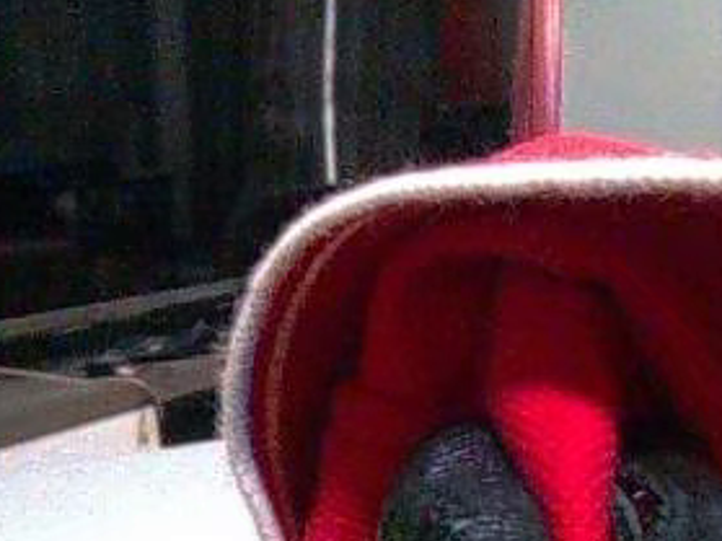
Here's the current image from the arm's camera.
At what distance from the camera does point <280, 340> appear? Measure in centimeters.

8.9 centimeters.

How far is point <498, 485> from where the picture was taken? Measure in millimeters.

70 millimeters.

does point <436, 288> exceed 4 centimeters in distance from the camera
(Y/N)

Y.

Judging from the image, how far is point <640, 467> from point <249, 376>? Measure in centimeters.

3.5 centimeters.

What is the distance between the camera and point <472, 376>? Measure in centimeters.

8.5 centimeters.

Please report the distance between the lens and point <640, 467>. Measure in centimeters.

7.4 centimeters.

